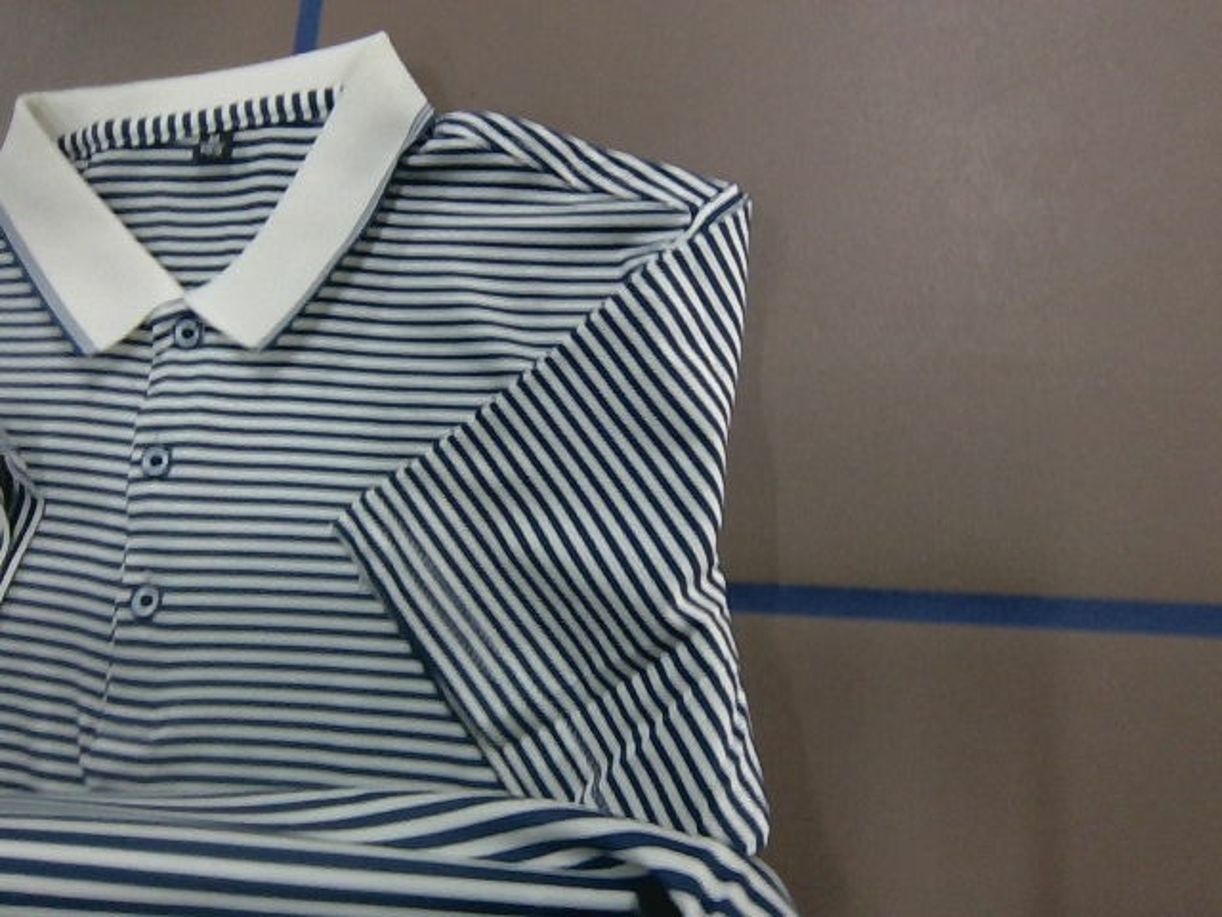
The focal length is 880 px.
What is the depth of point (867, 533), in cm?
28.1
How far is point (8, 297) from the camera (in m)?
0.35
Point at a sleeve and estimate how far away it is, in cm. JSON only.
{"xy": [541, 553], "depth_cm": 28.1}
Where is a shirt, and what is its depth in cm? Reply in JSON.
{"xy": [367, 367], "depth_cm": 31.5}
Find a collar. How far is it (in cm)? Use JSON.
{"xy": [96, 276], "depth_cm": 33.9}
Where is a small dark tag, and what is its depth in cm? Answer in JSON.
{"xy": [214, 148], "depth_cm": 34.8}
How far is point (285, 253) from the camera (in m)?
0.33
